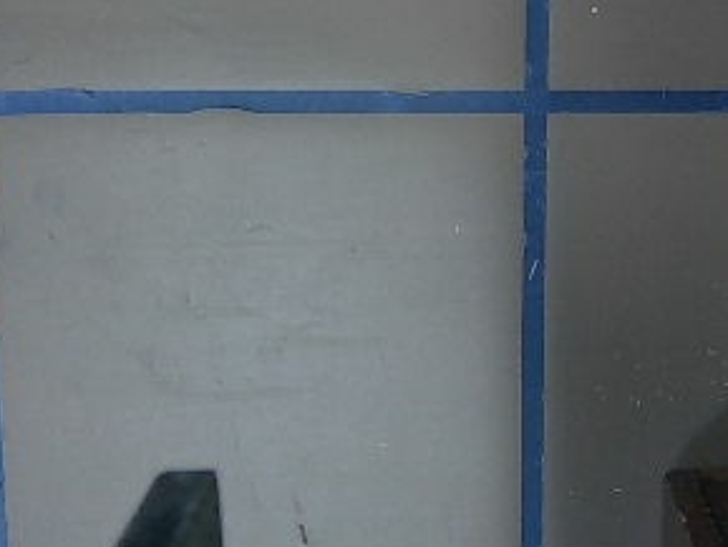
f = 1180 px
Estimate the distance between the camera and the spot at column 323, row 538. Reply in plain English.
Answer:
The camera is separated from the spot at column 323, row 538 by 536 mm.
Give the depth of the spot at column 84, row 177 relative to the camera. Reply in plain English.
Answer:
The distance from the camera to the spot at column 84, row 177 is 513 mm.
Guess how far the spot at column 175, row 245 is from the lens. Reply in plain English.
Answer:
The camera is separated from the spot at column 175, row 245 by 516 mm.
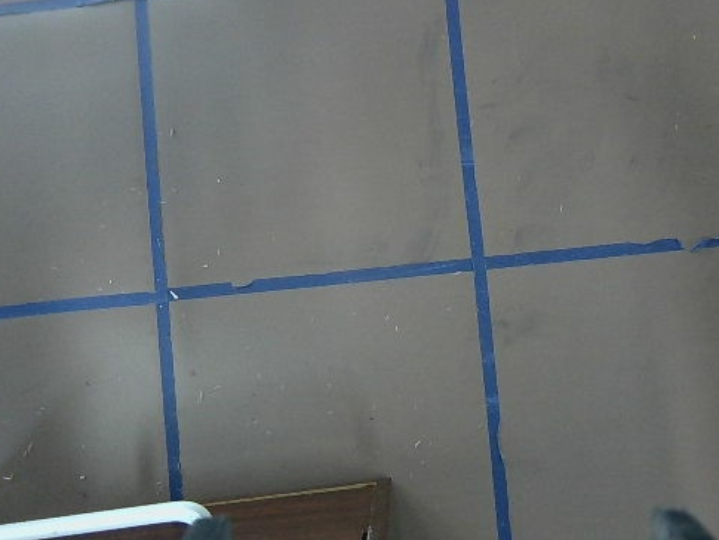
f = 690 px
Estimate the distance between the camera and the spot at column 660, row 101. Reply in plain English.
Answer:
The camera is separated from the spot at column 660, row 101 by 522 mm.
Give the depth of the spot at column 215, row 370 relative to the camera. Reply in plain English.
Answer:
The distance from the camera to the spot at column 215, row 370 is 529 mm.
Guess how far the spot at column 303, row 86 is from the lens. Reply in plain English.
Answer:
The camera is separated from the spot at column 303, row 86 by 538 mm.
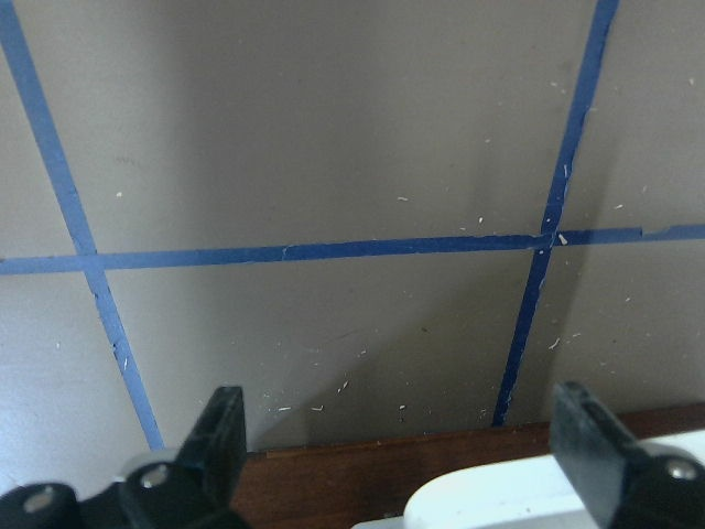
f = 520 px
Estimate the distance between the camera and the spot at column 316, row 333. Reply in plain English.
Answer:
The camera is separated from the spot at column 316, row 333 by 303 mm.
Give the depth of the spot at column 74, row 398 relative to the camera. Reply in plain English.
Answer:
The distance from the camera to the spot at column 74, row 398 is 316 mm.
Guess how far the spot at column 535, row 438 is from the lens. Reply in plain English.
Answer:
The camera is separated from the spot at column 535, row 438 by 362 mm.
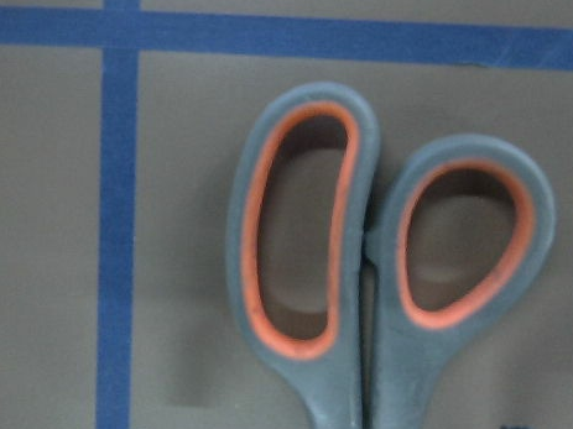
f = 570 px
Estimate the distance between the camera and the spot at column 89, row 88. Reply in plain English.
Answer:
The camera is separated from the spot at column 89, row 88 by 156 mm.
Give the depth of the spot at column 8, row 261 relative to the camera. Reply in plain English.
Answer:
The distance from the camera to the spot at column 8, row 261 is 162 mm.
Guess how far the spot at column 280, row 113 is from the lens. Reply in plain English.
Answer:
The camera is separated from the spot at column 280, row 113 by 150 mm.
